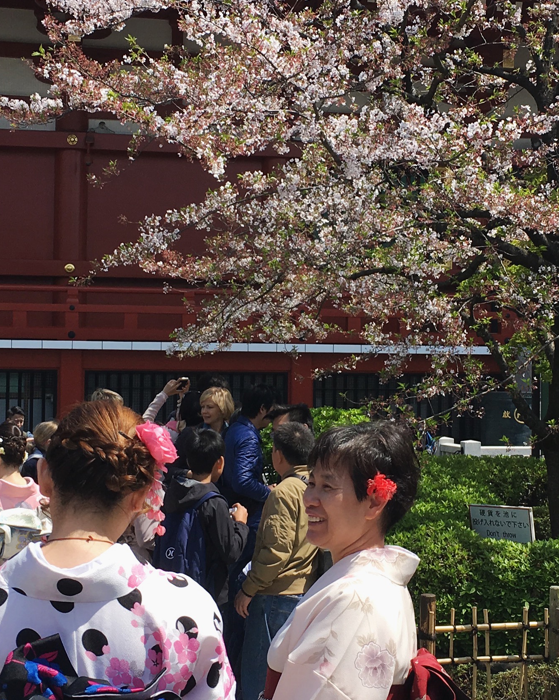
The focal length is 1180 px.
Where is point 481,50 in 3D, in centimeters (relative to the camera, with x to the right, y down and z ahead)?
(217, -321, 1244)

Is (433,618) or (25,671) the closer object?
(25,671)

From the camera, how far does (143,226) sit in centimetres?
1173

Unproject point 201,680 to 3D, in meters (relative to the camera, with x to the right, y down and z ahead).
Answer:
(-0.15, 0.66, 2.42)

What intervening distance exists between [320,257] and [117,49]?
20.0 feet

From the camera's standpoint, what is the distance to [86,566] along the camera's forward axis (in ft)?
7.53

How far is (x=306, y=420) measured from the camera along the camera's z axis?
689cm

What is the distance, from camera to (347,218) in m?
7.75

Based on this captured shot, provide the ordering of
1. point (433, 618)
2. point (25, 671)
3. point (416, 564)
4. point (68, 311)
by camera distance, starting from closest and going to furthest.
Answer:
point (25, 671) < point (416, 564) < point (433, 618) < point (68, 311)

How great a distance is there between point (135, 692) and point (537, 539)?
617cm

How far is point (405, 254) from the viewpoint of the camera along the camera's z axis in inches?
304

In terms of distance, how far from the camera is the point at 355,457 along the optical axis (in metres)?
2.94

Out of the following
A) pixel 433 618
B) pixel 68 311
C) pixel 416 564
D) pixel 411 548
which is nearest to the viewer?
pixel 416 564

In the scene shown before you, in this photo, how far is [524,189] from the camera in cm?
766

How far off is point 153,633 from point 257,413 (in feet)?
16.6

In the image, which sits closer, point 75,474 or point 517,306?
point 75,474

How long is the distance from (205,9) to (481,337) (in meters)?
5.29

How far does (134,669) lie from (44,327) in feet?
35.6

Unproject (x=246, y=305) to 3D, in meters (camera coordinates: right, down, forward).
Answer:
(-0.25, -0.34, 8.95)

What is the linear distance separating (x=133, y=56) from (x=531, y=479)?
4.87m

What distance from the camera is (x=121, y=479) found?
2404mm

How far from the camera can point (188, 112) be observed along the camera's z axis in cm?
811

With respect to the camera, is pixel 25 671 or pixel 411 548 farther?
pixel 411 548
